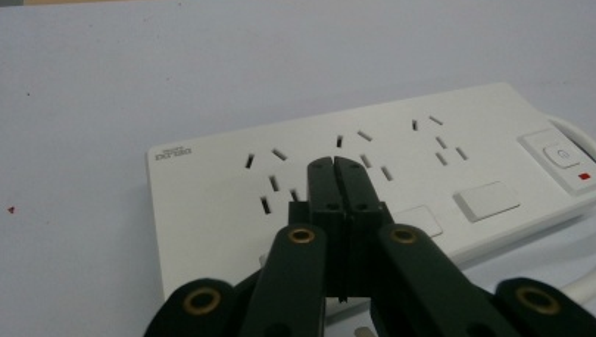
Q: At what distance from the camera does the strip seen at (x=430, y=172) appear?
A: around 148 millimetres
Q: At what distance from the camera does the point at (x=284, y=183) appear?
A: around 137 millimetres
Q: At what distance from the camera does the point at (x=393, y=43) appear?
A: around 259 millimetres
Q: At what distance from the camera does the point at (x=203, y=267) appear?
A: around 113 millimetres
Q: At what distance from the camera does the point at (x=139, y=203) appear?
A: around 151 millimetres
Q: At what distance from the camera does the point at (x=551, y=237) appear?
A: around 163 millimetres
